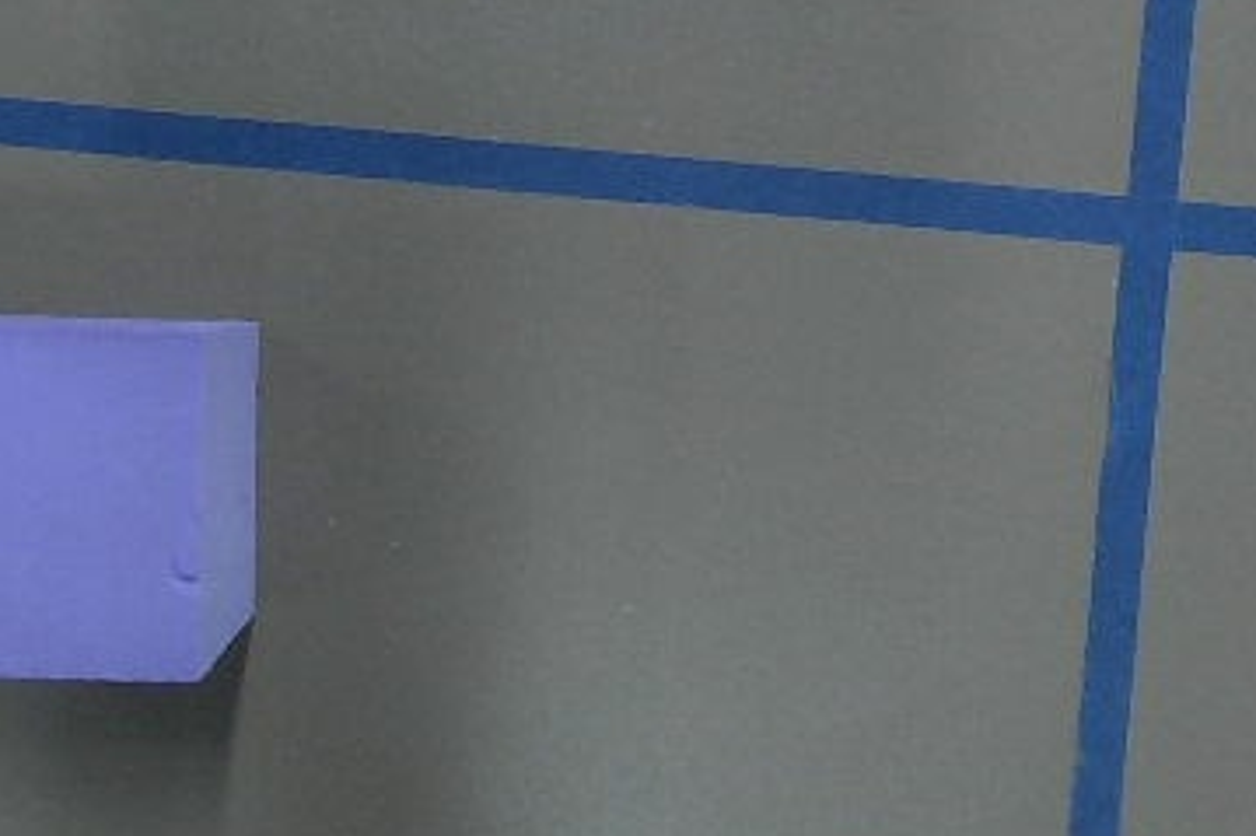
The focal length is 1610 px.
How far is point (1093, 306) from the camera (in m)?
0.333
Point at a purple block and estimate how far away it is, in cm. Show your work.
Position in the image: (47, 470)
Edge pixels: (49, 675), (57, 318)
Size in pixels = sqrt((57 - 49)^2 + (675 - 318)^2) = 357 px
Physical size ≈ 6.1 cm
Depth = focal length * physical size / size in pixels = 1610 * 6.1 / 357 = 27.5 cm
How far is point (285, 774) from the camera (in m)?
0.338
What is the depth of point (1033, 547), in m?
0.333
